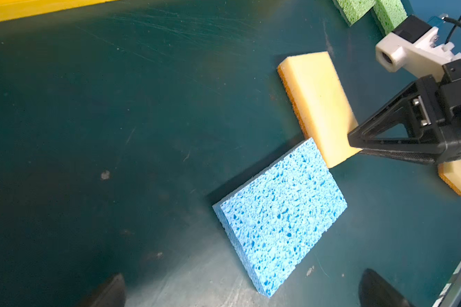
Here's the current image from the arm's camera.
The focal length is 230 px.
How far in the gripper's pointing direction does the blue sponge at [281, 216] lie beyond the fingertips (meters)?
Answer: 0.088 m
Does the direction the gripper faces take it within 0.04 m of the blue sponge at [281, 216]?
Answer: No
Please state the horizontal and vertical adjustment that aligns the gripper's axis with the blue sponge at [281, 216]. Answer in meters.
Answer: Right 0.036 m, then down 0.050 m
